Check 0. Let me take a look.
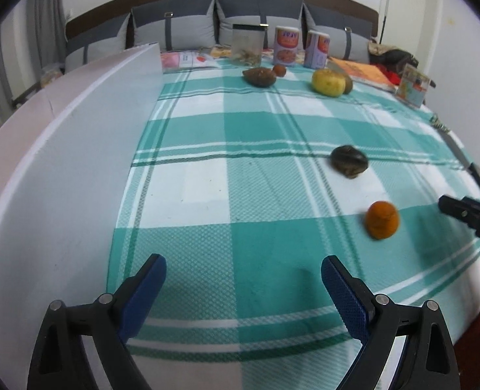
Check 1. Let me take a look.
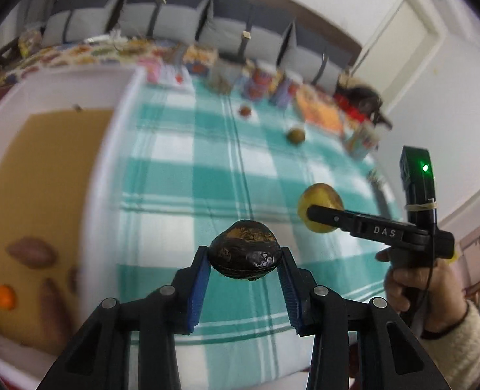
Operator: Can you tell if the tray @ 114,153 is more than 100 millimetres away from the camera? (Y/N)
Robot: Y.
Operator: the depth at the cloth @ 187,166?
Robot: 331 millimetres or so.
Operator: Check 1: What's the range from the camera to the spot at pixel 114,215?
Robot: It's about 237 millimetres away.
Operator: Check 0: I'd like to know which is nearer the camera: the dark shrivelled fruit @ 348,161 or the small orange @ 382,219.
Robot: The small orange is the nearer one.
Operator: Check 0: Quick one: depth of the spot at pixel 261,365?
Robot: About 88 millimetres from the camera.
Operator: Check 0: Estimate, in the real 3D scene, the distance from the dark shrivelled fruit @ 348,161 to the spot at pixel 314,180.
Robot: About 43 millimetres apart.
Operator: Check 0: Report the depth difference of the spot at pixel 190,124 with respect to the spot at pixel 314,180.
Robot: 62 millimetres farther.
